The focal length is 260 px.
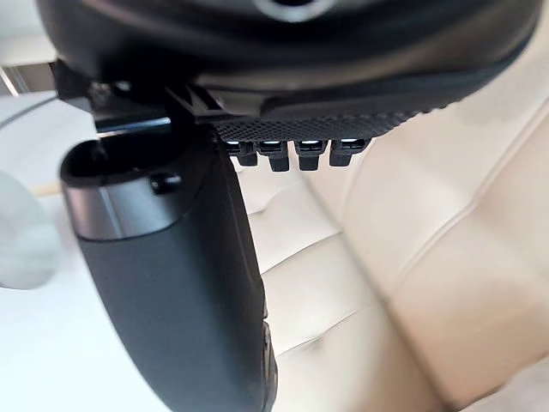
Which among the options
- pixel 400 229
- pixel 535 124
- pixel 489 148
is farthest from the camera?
pixel 400 229

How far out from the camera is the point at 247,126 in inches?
2.82

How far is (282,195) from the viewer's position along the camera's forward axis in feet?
2.389

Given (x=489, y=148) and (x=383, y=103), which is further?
(x=489, y=148)

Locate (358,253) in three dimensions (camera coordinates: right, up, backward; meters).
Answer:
(0.170, -0.098, -0.568)

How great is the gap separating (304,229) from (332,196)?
0.109m

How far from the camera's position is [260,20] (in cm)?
3.9

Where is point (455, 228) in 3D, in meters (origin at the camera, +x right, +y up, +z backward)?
(0.302, -0.034, -0.448)

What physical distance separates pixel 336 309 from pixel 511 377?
0.940 feet

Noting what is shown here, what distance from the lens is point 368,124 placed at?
0.073m

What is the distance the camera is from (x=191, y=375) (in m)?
0.061

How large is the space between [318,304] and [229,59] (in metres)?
0.580

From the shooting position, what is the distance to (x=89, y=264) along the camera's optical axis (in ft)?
0.164

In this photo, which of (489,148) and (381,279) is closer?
(489,148)

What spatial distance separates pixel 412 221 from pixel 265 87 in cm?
52.0

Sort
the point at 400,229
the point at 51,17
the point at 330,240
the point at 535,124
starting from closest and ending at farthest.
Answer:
the point at 51,17
the point at 535,124
the point at 400,229
the point at 330,240

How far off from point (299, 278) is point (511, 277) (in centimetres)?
38.0

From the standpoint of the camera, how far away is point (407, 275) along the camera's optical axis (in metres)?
0.489

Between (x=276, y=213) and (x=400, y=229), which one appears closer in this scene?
(x=400, y=229)

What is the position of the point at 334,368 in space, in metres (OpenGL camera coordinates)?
(0.102, -0.306, -0.495)

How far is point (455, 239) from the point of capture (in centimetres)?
44.4

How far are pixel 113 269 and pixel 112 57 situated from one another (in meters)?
0.038

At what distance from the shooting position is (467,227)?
0.436 metres
